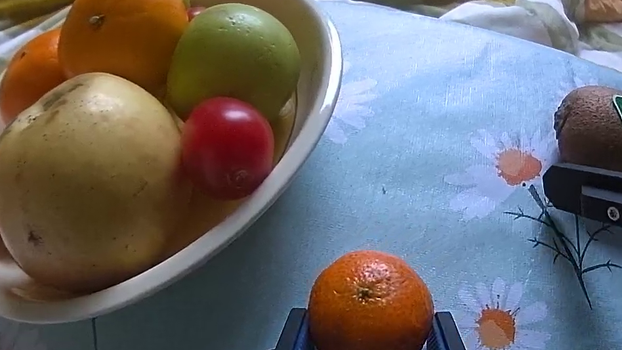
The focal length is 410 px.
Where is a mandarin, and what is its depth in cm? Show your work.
Pixel: (369, 304)
Edges: (308, 305), (432, 320)
Size in the image = sqrt((432 - 308)^2 + (320 - 305)^2) = 125 px
Physical size: about 3.5 cm
Depth = focal length * physical size / size in the image = 410 * 3.5 / 125 = 11.5 cm
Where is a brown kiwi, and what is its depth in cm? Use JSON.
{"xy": [591, 129], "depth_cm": 14.5}
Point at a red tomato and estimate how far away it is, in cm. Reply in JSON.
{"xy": [227, 141], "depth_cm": 10.5}
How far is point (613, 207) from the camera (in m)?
0.116
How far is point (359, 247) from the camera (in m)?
0.145
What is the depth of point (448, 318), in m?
0.113
